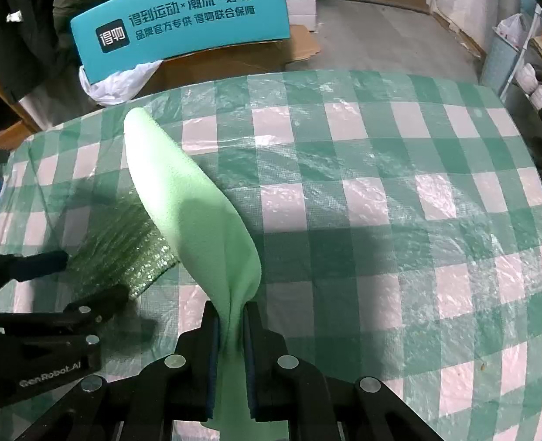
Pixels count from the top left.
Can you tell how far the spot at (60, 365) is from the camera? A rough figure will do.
approximately 8 centimeters

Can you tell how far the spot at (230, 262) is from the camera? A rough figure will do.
approximately 12 centimeters

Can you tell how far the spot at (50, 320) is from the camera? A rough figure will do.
approximately 10 centimeters

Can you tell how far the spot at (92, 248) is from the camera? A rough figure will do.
approximately 18 centimeters

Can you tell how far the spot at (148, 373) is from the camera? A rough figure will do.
approximately 6 centimeters

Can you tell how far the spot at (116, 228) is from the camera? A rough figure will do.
approximately 18 centimeters

